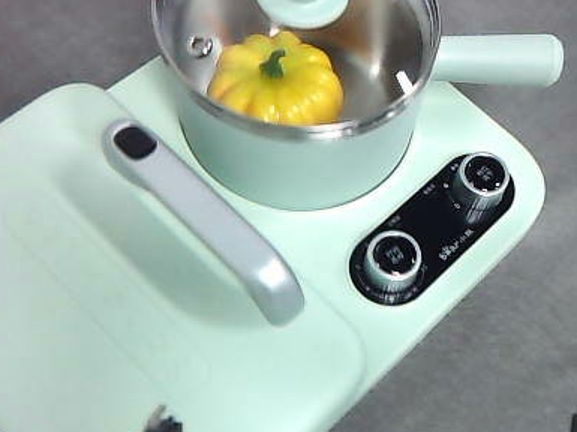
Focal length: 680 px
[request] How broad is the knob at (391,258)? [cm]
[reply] Approx. 3.3 cm.
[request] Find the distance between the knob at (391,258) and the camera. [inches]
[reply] Approx. 15.9 in.
